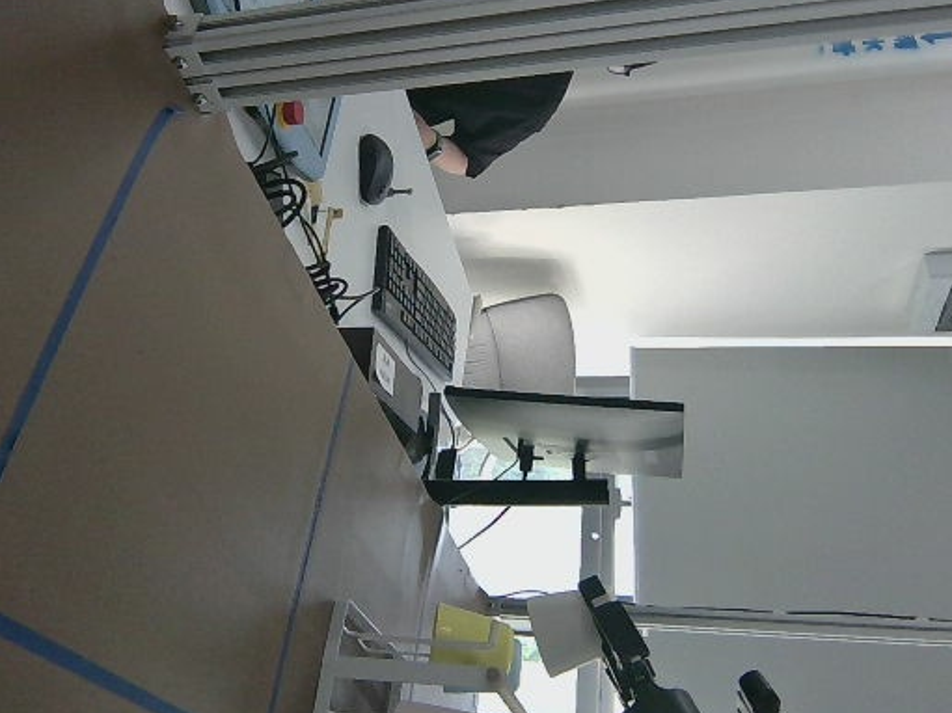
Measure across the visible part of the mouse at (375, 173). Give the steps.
Real size ≈ 8.9 cm
Endpoints: (360, 143), (387, 196)
Size in pixels = √((387 - 360)² + (196 - 143)²) = 59 px
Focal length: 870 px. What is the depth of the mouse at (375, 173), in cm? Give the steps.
Depth = focal length × real size / size in pixels = 870 × 8.9 / 59 = 131.2 cm
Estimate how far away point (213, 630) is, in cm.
64.6
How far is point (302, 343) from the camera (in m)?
0.82
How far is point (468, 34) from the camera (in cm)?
55.1
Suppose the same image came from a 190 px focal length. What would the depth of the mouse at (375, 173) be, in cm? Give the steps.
Depth = focal length × real size / size in pixels = 190 × 8.9 / 59 = 28.7 cm
